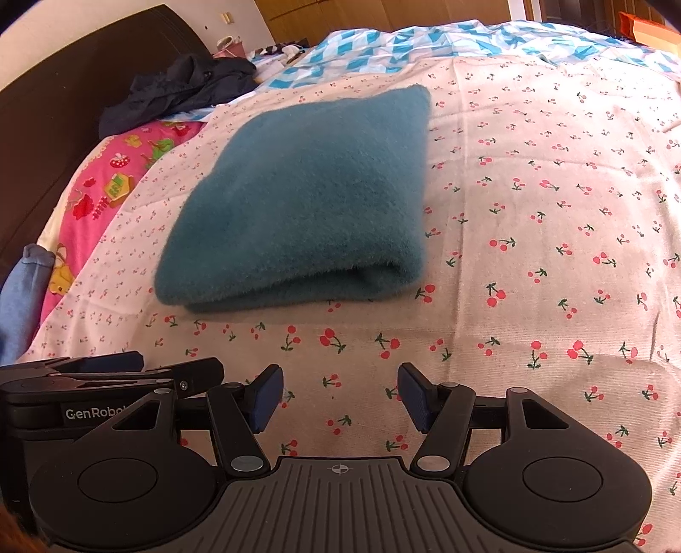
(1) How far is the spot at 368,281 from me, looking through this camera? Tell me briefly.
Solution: Approximately 19.1 cm.
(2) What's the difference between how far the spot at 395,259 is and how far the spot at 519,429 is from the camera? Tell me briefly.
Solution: Just about 10.9 cm.
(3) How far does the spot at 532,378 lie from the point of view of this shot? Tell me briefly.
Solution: The camera is 14.8 cm from the spot at 532,378.
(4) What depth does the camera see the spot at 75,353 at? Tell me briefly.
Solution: Approximately 30.5 cm.
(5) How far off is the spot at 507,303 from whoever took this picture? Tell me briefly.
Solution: Close to 17.4 cm.
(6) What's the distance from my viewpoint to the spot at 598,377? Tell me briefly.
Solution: Around 13.1 cm.
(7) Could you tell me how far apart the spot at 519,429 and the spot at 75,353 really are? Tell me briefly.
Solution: 46.6 cm or so.
